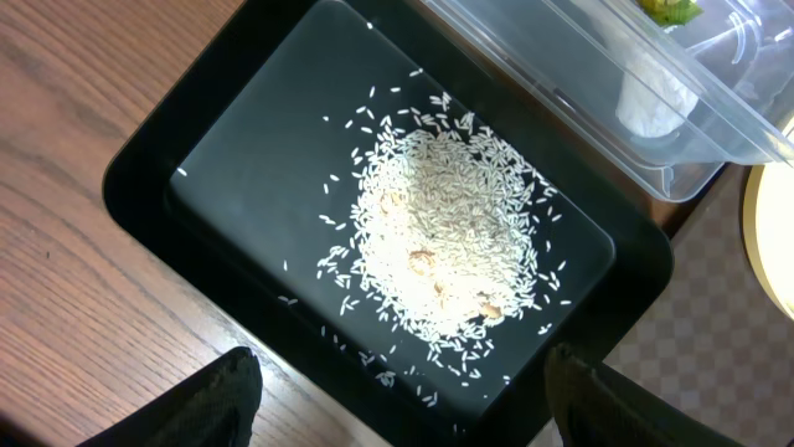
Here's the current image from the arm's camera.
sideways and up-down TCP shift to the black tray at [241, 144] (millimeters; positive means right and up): [-96, 8]
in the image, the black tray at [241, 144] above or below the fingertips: above
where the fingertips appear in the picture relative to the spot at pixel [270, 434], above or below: above
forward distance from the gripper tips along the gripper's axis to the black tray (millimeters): 170
